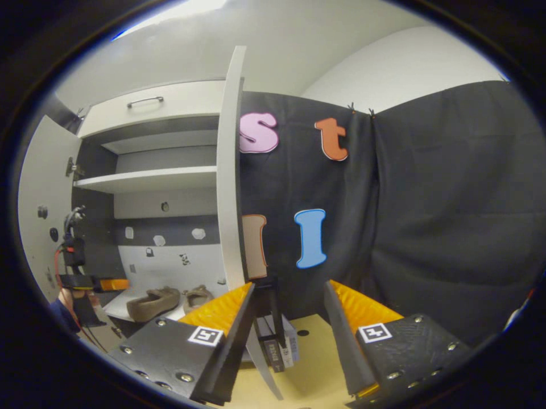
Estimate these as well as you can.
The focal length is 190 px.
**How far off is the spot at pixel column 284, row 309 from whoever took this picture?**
approx. 83.4 centimetres

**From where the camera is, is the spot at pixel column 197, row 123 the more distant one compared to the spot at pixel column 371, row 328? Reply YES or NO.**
YES

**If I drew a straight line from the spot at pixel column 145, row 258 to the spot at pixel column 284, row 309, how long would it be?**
approx. 73.3 centimetres

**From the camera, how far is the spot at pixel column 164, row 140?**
approx. 52.1 centimetres

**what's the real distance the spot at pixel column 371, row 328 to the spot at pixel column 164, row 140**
approx. 70.1 centimetres

